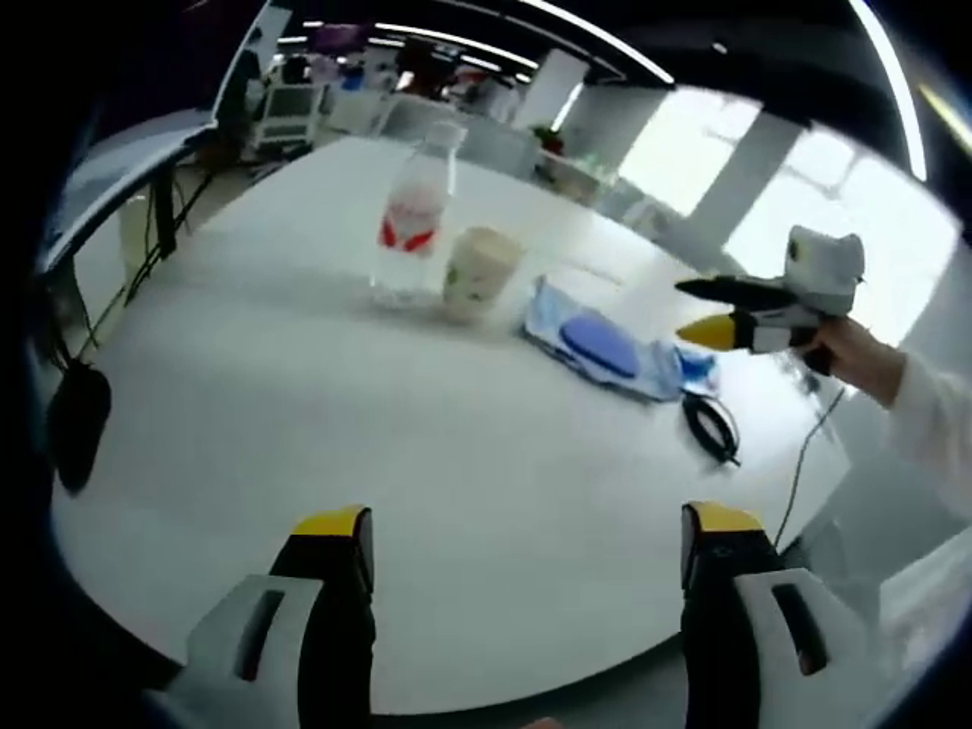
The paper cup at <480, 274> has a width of 5.7cm.
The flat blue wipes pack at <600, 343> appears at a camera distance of 38.6cm.
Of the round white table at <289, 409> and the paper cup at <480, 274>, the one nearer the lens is the round white table.
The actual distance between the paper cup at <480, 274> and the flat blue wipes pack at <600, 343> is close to 18.2cm.
